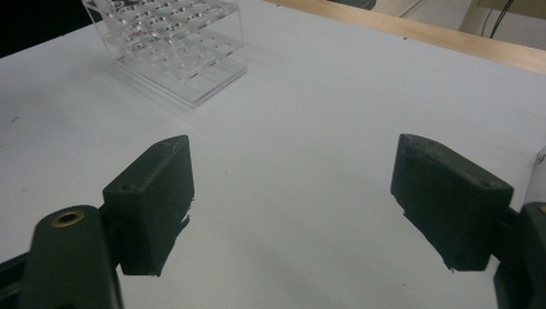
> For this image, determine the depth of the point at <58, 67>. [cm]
approximately 34.2 cm
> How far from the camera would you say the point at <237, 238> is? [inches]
approximately 7.3 in
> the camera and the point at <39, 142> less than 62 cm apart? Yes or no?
yes
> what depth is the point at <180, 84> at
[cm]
approximately 30.5 cm
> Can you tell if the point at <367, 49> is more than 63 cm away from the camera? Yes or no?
no
